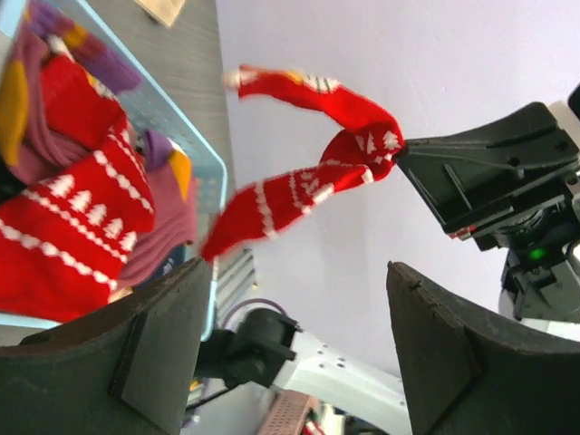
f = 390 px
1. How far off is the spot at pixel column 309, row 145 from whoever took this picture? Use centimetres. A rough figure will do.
The z-distance from the camera to the spot at pixel column 309, row 145 is 73 cm.
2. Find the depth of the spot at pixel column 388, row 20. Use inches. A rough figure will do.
The spot at pixel column 388, row 20 has a depth from the camera of 26 in.
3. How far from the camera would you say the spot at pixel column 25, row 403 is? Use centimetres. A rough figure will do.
From the viewpoint of this photo, the spot at pixel column 25, row 403 is 6 cm away.
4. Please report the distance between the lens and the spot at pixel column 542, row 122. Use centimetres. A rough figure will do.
From the viewpoint of this photo, the spot at pixel column 542, row 122 is 27 cm away.
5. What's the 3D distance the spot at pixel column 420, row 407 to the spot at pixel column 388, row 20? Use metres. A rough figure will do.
The straight-line distance between the spot at pixel column 420, row 407 and the spot at pixel column 388, row 20 is 0.69 m.
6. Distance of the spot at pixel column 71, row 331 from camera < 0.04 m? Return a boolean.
False
